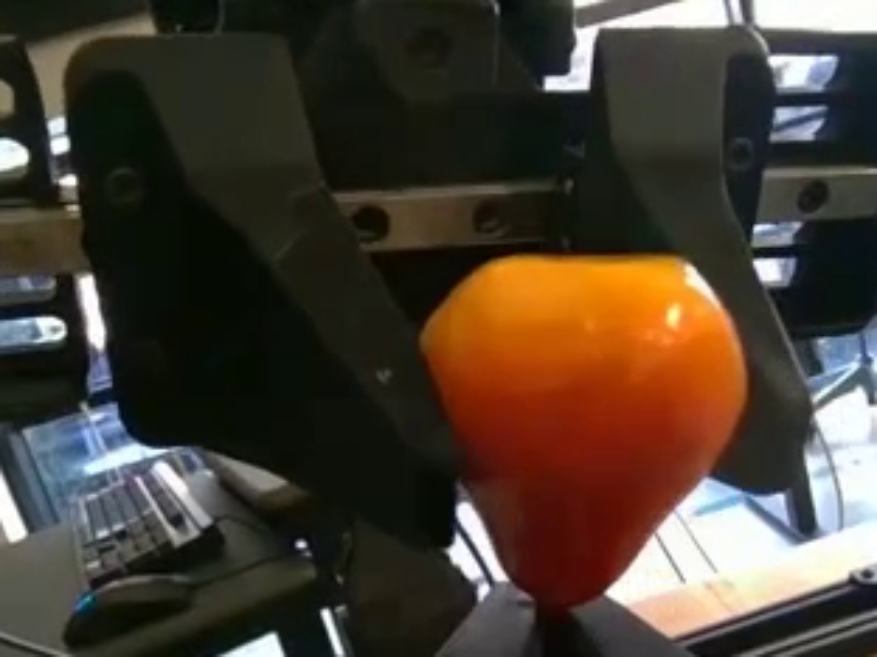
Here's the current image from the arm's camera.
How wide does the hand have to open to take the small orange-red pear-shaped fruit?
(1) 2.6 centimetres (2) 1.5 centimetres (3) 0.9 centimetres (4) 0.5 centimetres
(1)
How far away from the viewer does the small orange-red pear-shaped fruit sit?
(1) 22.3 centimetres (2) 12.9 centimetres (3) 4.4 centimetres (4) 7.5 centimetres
(4)
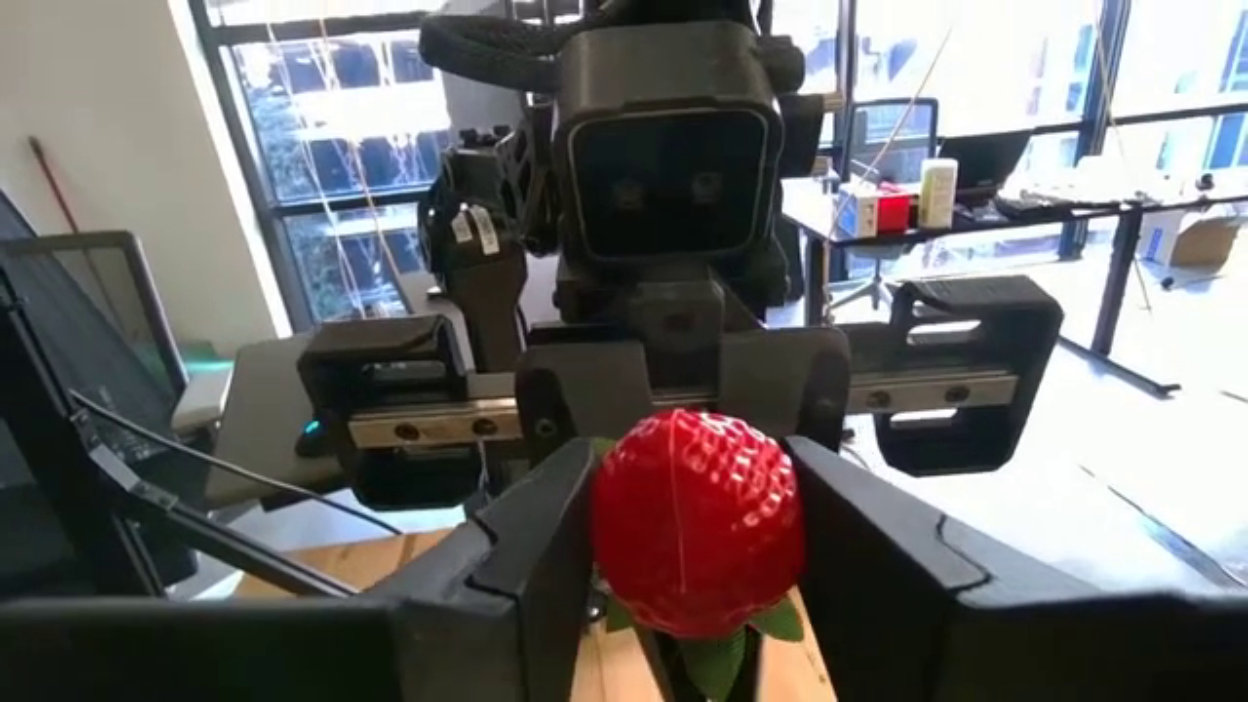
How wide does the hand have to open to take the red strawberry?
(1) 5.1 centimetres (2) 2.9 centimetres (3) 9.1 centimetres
(2)
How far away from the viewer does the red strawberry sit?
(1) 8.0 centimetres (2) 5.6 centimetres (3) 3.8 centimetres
(1)
